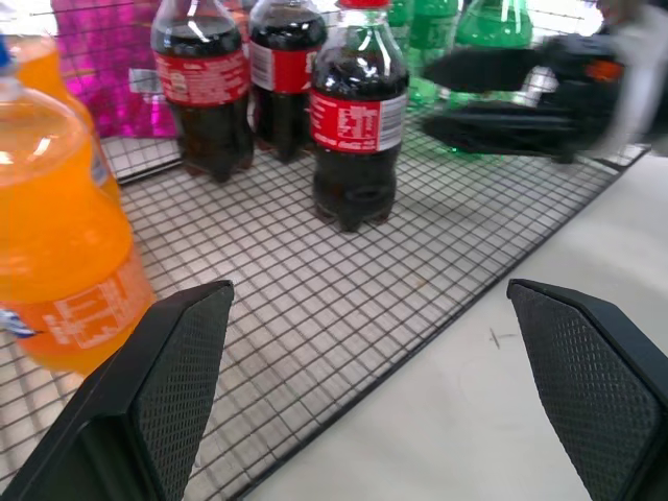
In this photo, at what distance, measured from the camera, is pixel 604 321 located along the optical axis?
0.072 meters

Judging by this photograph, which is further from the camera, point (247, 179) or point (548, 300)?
point (247, 179)

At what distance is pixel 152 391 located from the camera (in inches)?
2.47

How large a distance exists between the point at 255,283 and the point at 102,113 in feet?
0.792

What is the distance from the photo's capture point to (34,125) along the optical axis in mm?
142

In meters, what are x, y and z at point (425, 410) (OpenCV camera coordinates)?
(0.046, 0.080, 0.205)

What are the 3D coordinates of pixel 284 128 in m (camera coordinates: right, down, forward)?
(-0.040, -0.102, 0.338)

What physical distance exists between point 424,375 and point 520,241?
0.464ft

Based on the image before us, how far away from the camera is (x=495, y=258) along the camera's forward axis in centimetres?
28.7

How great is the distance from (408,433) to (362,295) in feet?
0.293

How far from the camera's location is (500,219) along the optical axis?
31.9 cm

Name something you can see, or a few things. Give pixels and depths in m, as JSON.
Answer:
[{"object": "cola bottle", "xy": [357, 114], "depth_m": 0.237}]

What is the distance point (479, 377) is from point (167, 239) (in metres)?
0.224

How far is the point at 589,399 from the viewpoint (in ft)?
0.236

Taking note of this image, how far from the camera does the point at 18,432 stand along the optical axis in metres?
0.193

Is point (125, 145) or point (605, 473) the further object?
point (125, 145)

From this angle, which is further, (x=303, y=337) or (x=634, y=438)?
(x=303, y=337)

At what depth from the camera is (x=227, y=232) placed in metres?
0.301
